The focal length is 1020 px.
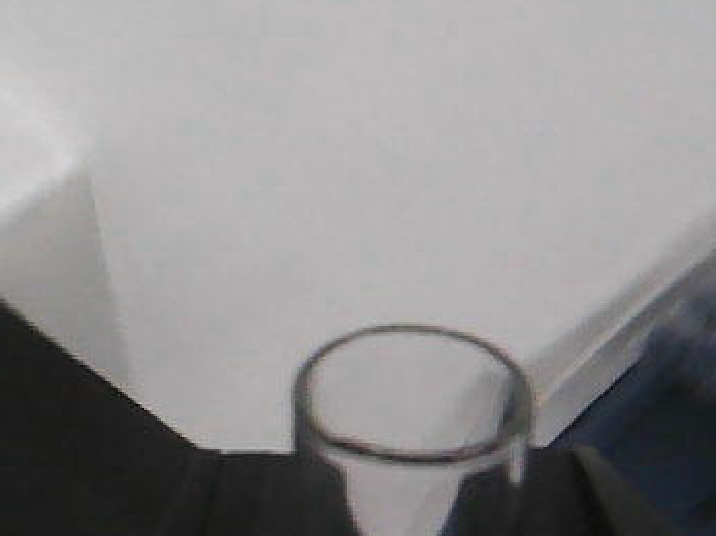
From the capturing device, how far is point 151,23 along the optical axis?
60.4cm

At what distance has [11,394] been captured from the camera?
0.656m

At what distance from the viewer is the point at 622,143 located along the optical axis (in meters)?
0.601

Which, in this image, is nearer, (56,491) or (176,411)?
(56,491)

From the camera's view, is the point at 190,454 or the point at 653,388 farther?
the point at 190,454

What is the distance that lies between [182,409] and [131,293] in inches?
3.45

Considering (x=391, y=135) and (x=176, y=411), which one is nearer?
(x=391, y=135)

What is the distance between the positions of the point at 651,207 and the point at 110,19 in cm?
34.0

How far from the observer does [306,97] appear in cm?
61.1

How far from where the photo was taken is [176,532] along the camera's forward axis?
0.097 meters

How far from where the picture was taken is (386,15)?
23.19 inches

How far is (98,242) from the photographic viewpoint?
65.5 cm

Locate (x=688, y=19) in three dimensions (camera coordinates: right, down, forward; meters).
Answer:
(0.187, -0.141, 0.574)

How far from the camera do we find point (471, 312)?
647 millimetres

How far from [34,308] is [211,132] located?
171 mm

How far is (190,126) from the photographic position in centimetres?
62.3

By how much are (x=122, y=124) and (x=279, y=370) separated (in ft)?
0.613

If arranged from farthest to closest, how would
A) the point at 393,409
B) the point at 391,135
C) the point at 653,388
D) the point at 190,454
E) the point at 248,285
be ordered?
1. the point at 190,454
2. the point at 248,285
3. the point at 391,135
4. the point at 653,388
5. the point at 393,409

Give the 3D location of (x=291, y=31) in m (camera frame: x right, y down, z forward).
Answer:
(-0.038, -0.138, 0.598)

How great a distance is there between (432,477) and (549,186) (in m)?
0.524

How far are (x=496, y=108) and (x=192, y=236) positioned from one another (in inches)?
8.09

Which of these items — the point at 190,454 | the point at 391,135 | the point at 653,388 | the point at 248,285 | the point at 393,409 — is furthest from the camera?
the point at 190,454

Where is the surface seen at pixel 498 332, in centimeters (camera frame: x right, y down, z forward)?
(9.0, 4.2, 65.2)
